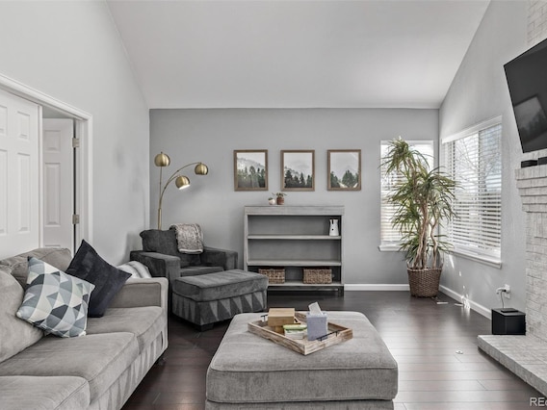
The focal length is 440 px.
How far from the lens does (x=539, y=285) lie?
342 cm

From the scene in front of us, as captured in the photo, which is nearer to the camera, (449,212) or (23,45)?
(23,45)

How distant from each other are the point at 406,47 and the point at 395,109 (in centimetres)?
114

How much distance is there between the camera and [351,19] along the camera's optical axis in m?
4.66

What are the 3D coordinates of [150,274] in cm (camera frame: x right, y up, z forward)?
(-124, -71, 452)

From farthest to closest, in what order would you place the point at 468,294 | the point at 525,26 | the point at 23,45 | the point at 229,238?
the point at 229,238
the point at 468,294
the point at 525,26
the point at 23,45

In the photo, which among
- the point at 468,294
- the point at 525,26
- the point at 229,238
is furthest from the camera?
the point at 229,238

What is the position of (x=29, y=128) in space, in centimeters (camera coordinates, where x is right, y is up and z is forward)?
(-178, 56, 327)

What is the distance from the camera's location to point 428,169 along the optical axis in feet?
19.7

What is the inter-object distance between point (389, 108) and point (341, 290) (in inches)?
100.0

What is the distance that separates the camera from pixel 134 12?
15.1 ft

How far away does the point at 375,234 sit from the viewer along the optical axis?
600cm

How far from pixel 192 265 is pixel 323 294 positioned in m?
1.70

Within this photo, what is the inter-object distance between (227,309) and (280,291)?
1.62 metres

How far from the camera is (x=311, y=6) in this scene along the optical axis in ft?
14.9

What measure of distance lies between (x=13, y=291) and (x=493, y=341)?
131 inches

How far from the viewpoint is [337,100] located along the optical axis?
5.87 meters

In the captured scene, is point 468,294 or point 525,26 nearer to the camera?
point 525,26

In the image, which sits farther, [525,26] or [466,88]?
[466,88]

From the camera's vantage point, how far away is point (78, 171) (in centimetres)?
398

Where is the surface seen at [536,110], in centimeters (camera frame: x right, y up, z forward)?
(196, 71, 325)

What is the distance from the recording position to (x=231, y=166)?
607 centimetres

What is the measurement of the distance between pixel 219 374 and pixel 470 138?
13.7 feet
